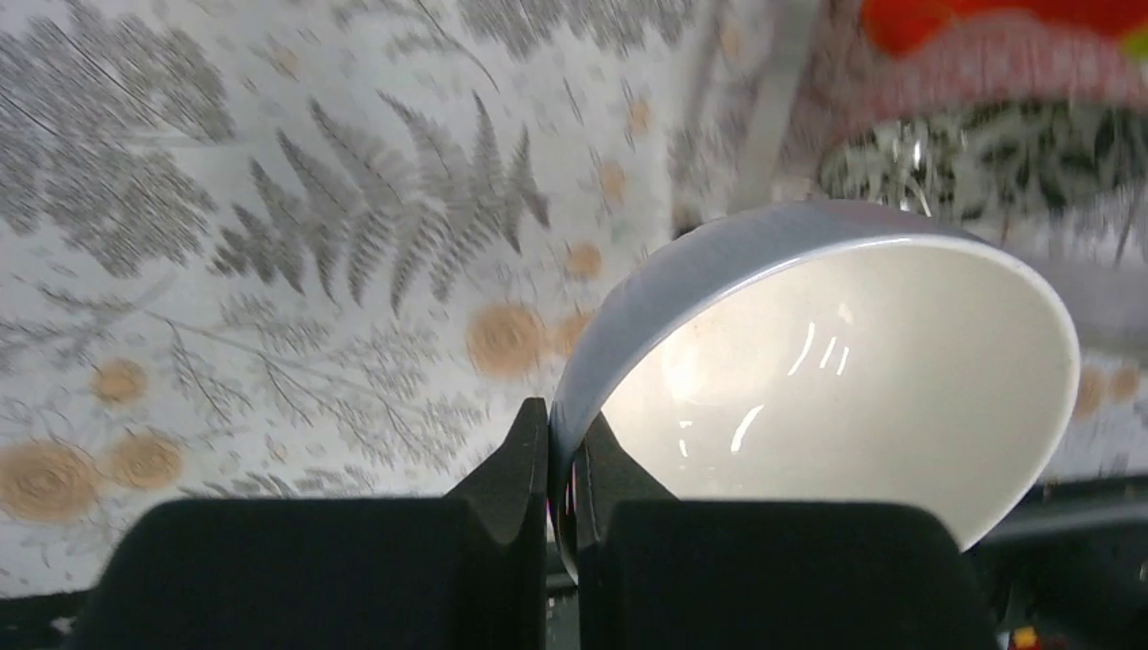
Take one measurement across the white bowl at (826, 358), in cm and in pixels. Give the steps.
Actual size ≈ 10.7 cm
Opposite edges: (582, 339), (1074, 391)
Size in the image = sqrt((1074 - 582)^2 + (391 - 339)^2) = 495 px
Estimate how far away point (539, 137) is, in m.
0.284
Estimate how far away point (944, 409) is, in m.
0.152
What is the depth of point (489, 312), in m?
0.293
